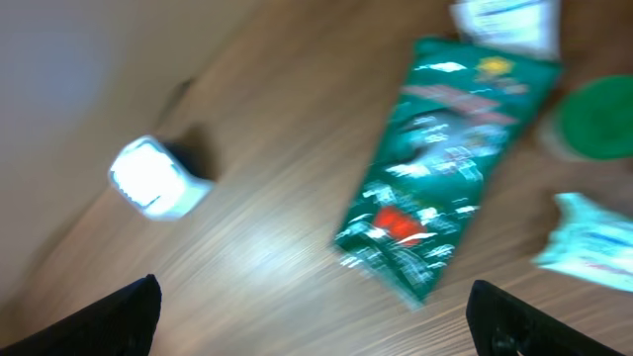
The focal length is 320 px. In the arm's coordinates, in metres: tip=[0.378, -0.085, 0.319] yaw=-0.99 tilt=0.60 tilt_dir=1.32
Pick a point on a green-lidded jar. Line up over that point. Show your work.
Green-lidded jar: at (587, 132)
Spot straight below the gripper: (424, 208)
Gap right in the picture ≈ 0.133 m
Gap up in the picture ≈ 0.073 m
Picture right, in the arm's axes = (cos(yaw), sin(yaw)) = (cos(-0.99), sin(-0.99)) = (0.549, -0.836)
Picture up, in the arm's axes = (-sin(yaw), cos(yaw)) = (0.836, 0.549)
Move = gap right · picture right + gap up · picture up = 0.133 · (0.549, -0.836) + 0.073 · (0.836, 0.549) = (0.134, -0.071) m
Goal = tip + move = (0.378, -0.085) + (0.134, -0.071) = (0.512, -0.156) m
Distance to move = √(0.134² + (-0.071)²) = 0.152 m
Lined up before moving (within 0.02 m)? 0.152 ≥ 0.02, so no
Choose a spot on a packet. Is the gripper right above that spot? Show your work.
Packet: at (476, 89)
Spot straight below the gripper: (424, 208)
Gap right in the picture ≈ 0.052 m
Gap up in the picture ≈ 0.129 m
Picture right, in the arm's axes = (cos(yaw), sin(yaw)) = (cos(-0.99), sin(-0.99)) = (0.549, -0.836)
Picture up, in the arm's axes = (-sin(yaw), cos(yaw)) = (0.836, 0.549)
Move = gap right · picture right + gap up · picture up = 0.052 · (0.549, -0.836) + 0.129 · (0.836, 0.549) = (0.136, 0.027) m
Goal = tip + move = (0.378, -0.085) + (0.136, 0.027) = (0.514, -0.058) m
Distance to move = √(0.136² + 0.027²) = 0.139 m
Lined up (within 0.02 m)? 0.139 ≥ 0.02, so no
